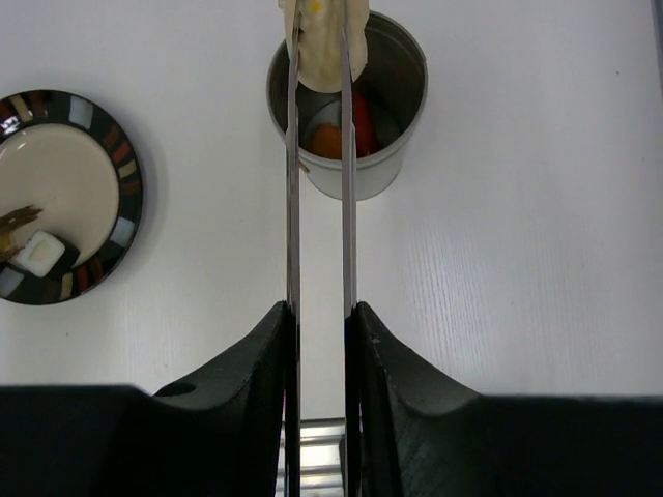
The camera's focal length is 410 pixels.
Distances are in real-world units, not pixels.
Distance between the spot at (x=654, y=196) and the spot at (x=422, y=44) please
27.6 cm.
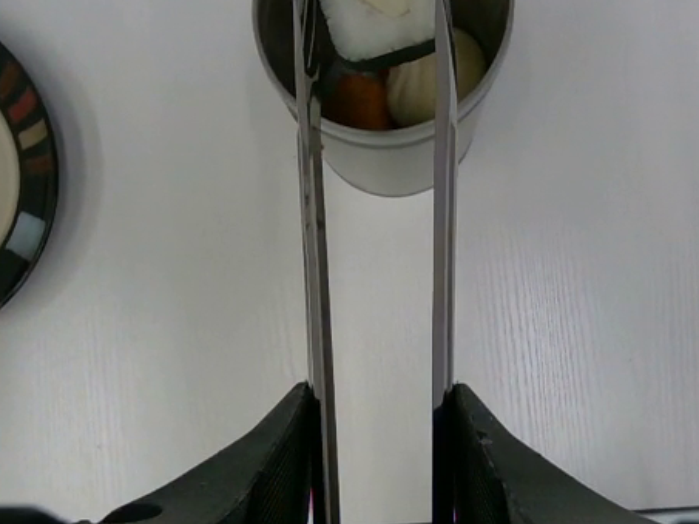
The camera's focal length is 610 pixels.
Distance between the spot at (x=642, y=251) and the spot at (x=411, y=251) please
15.1 cm.
